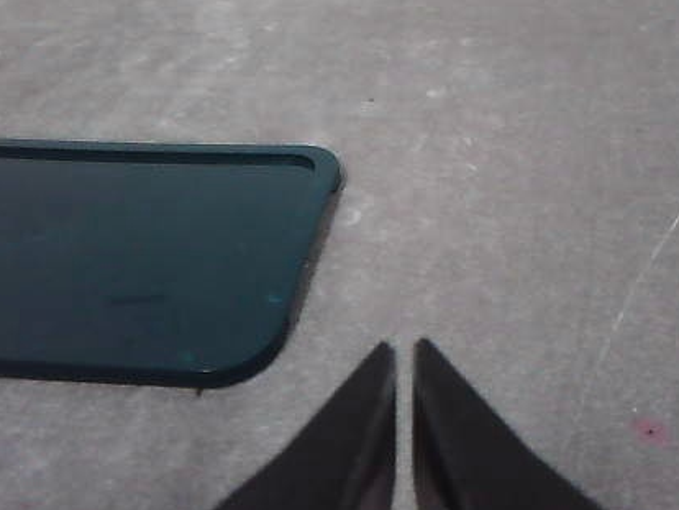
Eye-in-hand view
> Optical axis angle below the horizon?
~39 degrees
